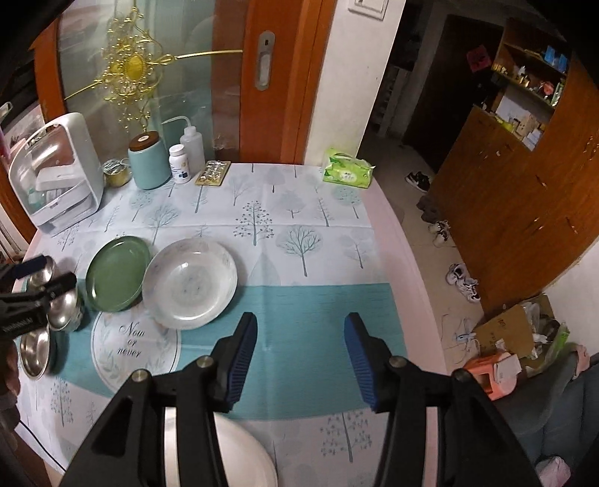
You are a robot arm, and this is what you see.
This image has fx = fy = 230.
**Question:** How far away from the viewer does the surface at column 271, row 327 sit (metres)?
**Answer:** Roughly 0.359 m.

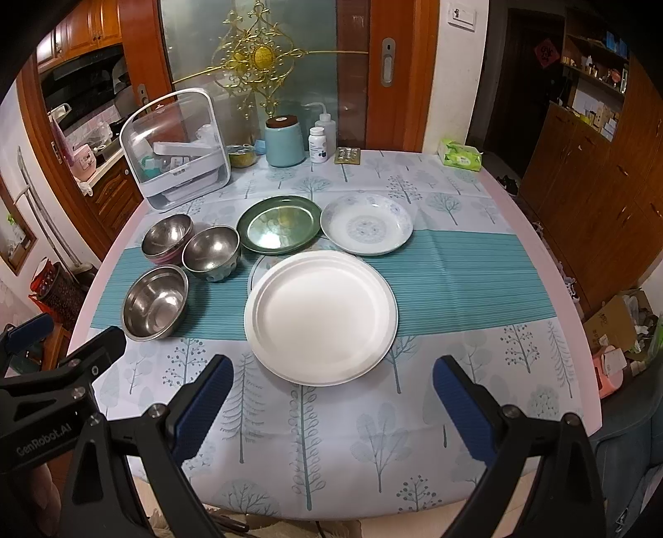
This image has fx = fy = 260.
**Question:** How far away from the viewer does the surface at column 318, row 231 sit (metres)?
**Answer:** Roughly 0.463 m.

